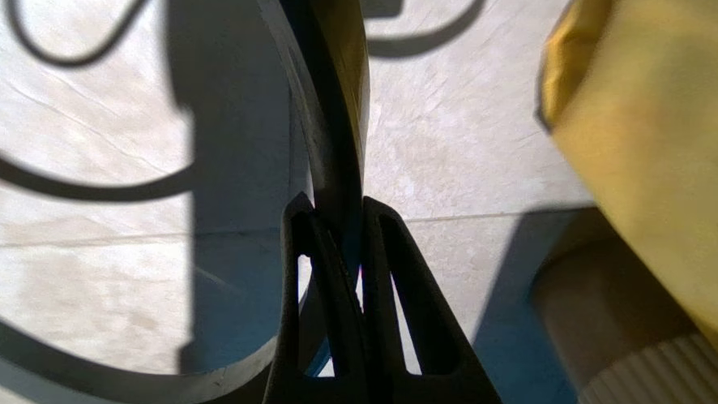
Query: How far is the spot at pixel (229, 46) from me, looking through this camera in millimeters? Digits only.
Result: 287
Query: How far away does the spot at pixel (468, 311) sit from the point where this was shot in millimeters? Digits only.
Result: 472
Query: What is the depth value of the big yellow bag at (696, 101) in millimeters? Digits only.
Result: 252
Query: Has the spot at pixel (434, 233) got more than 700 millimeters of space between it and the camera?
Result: no
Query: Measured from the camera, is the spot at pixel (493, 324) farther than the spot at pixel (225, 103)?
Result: yes
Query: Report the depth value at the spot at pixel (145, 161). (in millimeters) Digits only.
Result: 316
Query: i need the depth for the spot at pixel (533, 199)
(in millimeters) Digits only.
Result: 403
